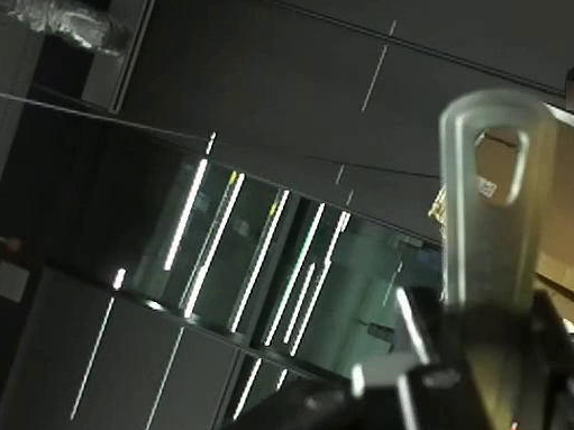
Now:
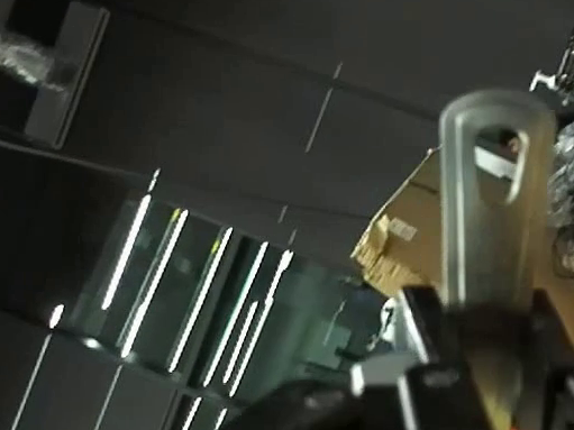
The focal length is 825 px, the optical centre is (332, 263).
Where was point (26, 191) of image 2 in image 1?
[85, 156]
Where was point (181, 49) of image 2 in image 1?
[235, 8]
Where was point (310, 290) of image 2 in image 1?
[368, 251]
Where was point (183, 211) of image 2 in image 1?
[240, 174]
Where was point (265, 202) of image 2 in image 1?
[322, 163]
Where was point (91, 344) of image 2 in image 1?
[154, 305]
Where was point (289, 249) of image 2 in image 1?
[346, 210]
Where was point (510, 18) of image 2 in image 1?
out of view
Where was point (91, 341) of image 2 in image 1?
[154, 303]
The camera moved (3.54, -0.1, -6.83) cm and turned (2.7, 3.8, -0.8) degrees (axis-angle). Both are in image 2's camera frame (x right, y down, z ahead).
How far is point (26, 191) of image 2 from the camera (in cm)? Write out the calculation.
Same point in image 1: (85, 156)
Lens distortion: small
Without the rotation = (85, 156) rotated by (-2.7, -3.8, 0.8) degrees = (27, 190)
Shift in x = 27 − 26 = 1 px, too small to triangulate
Estimated depth ≈ 534.6 cm
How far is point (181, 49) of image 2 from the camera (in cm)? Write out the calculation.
Same point in image 1: (235, 8)
Lens distortion: small
Without the rotation = (235, 8) rotated by (-2.7, -3.8, 0.8) degrees = (184, 46)
Shift in x = 184 − 181 = 3 px, too small to triangulate
Estimated depth ≈ 521.3 cm
